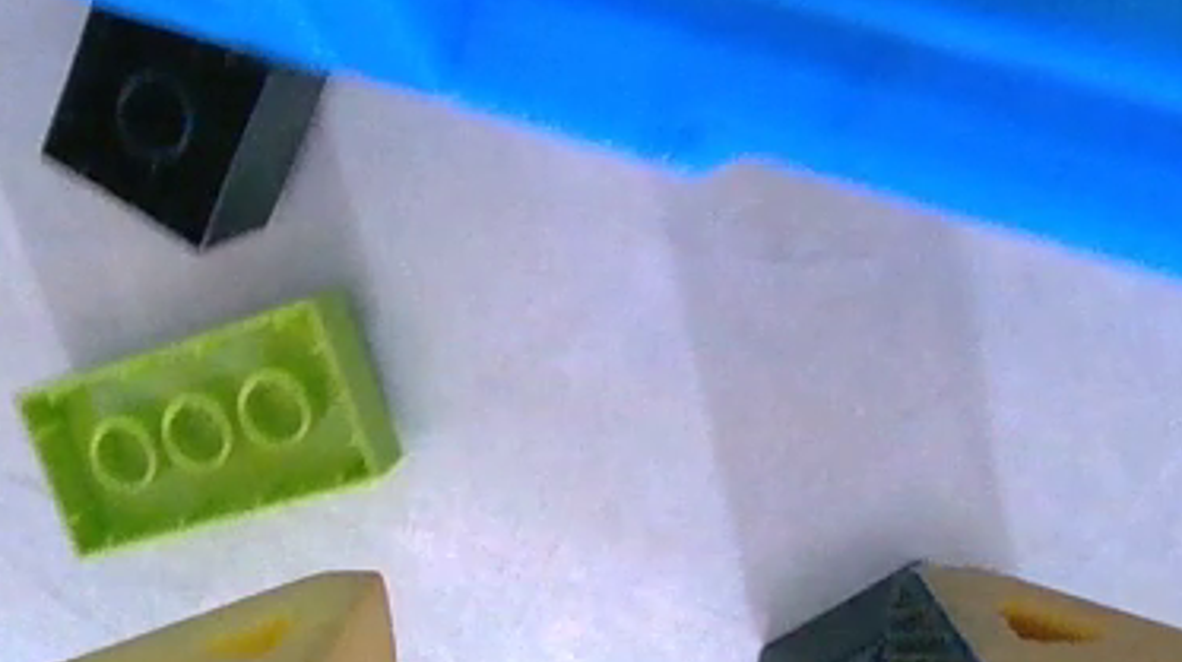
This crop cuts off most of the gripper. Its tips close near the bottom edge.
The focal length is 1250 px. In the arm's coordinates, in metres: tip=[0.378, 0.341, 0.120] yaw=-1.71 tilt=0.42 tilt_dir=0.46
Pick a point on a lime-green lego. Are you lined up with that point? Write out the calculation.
Lime-green lego: pixel (232, 419)
Going straight down, the gripper lands at: (802, 325)
Offset right in the image ≈ -0.094 m
Offset up in the image ≈ -0.019 m
Image right, in the arm's axes = (cos(yaw), sin(yaw)) = (cos(-1.71), sin(-1.71)) = (-0.139, -0.990)
Image up, in the arm's axes = (-sin(yaw), cos(yaw)) = (0.990, -0.139)
Move = offset right × image right + offset up × image up = -0.094 × (-0.139, -0.990) + (-0.019) × (0.990, -0.139) = (-0.006, 0.096) m
Target = tip + move = (0.378, 0.341) + (-0.006, 0.096) = (0.372, 0.437) m
Distance to move = √((-0.006)² + 0.096²) = 0.096 m
Lined up (within 0.02 m)? 0.096 ≥ 0.02, so no
